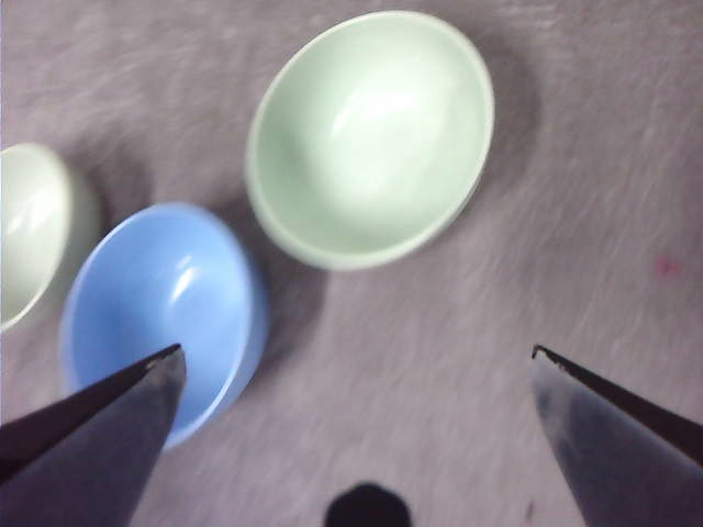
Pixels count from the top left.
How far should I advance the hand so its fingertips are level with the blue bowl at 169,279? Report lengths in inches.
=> 8.0 in.
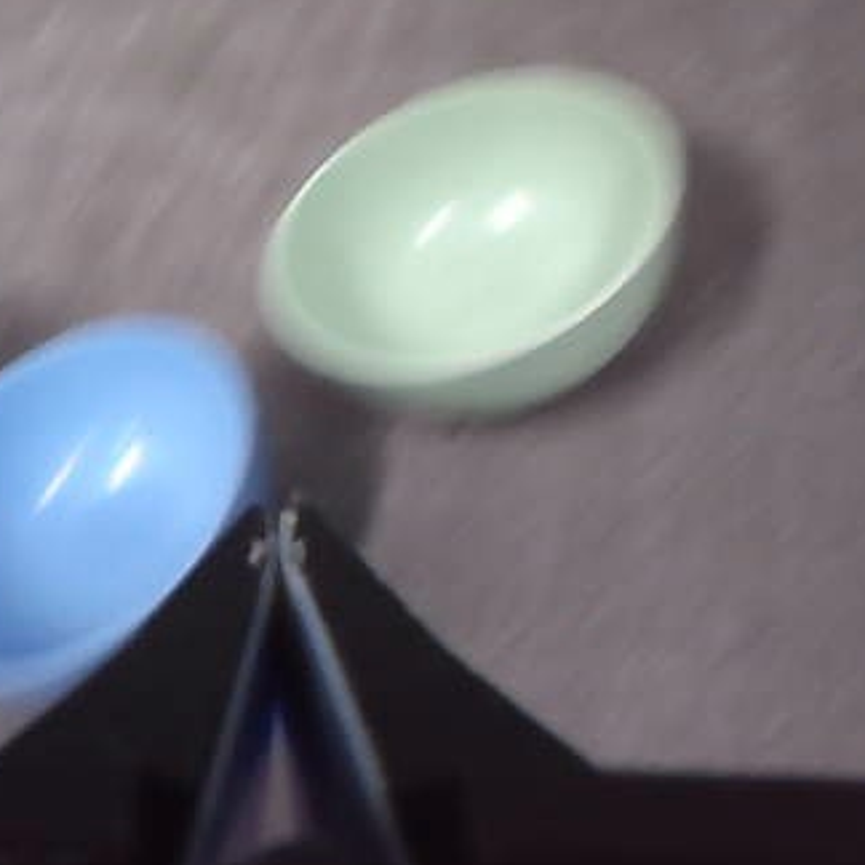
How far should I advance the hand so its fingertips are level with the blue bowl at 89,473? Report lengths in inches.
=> 11.0 in.
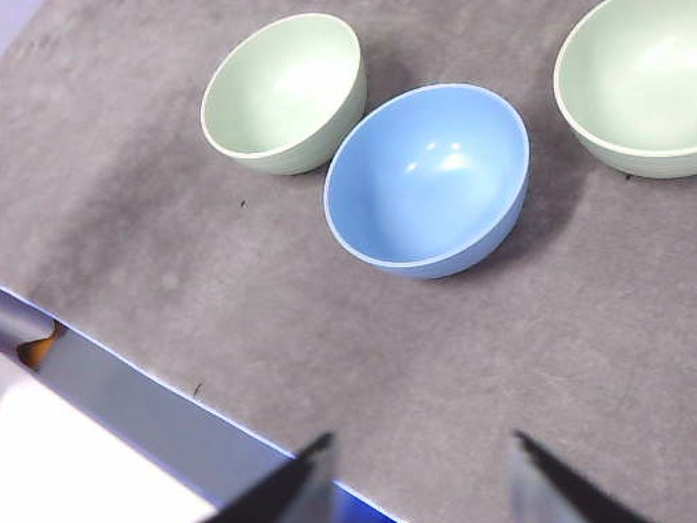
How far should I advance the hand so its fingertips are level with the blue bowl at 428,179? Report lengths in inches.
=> 13.4 in.
